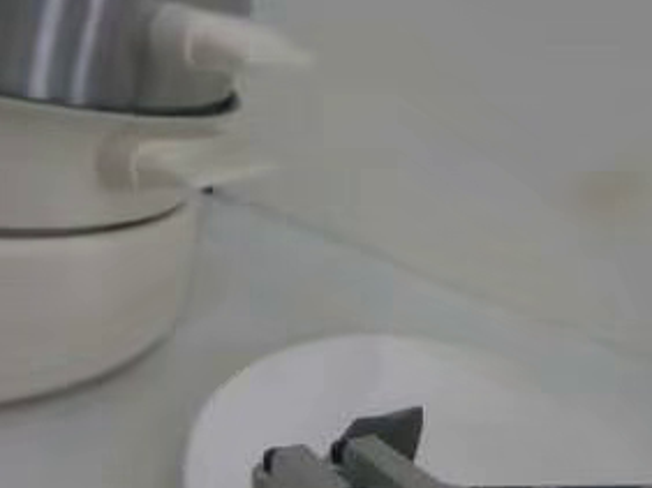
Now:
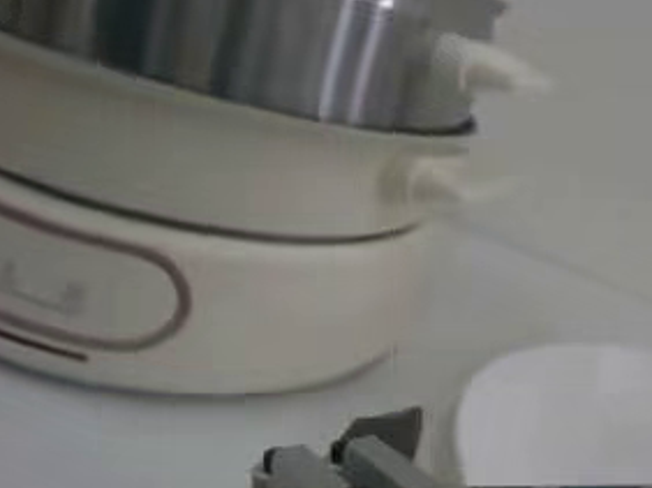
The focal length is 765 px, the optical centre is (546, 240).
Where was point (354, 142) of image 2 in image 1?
[75, 125]
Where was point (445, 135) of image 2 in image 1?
[195, 116]
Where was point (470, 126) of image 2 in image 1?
[229, 106]
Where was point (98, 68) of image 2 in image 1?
out of view
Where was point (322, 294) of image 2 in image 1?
[51, 293]
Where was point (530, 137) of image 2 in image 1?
[345, 124]
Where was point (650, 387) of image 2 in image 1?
[448, 379]
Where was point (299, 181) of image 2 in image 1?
[6, 168]
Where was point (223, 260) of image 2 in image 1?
out of view
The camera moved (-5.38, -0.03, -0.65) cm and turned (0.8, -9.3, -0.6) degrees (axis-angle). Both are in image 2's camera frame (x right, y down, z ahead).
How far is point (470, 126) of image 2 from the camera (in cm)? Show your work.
Same point in image 1: (229, 106)
Lens distortion: small
With the camera's turn undone = (229, 106) rotated by (-0.8, 9.3, 0.6) degrees = (368, 121)
Disparity in x = 368 − 470 = -102 px
Pixels from centre = 368 − 546 = -178 px
Depth = (focal length × move right − pixels from centre × move ahead) ÷ disparity = (765 × (-5.38) − (-178) × (-0.65)) ÷ (-102) = (-4115.7 − 115.7) ÷ (-102) = -4231.4 ÷ (-102) = 41.5 cm
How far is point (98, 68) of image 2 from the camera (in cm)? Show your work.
Same point in image 1: out of view, so can't triangulate
Depth ≈ 28.7 cm
